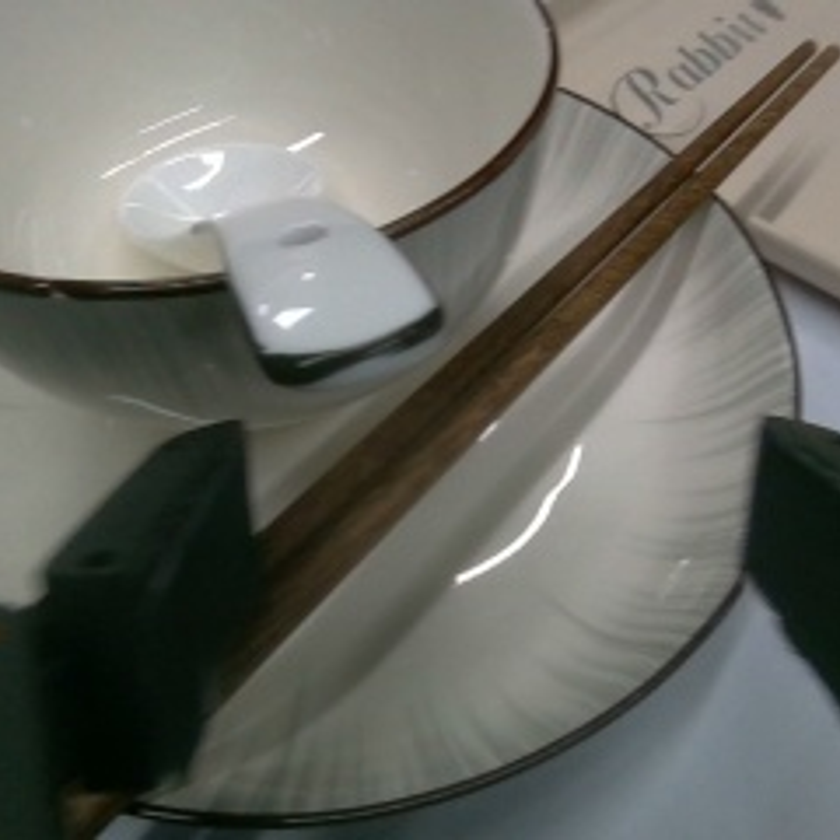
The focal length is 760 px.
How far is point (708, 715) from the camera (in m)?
0.136
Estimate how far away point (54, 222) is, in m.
0.150
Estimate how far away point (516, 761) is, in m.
0.103
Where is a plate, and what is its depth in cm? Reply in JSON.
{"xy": [544, 589], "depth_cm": 14.2}
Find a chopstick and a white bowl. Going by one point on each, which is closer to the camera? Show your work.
Chopstick: pixel (337, 519), depth ≈ 11.5 cm
White bowl: pixel (12, 103), depth ≈ 14.6 cm
Compare the depths: 11.5 < 14.6
Closer: chopstick
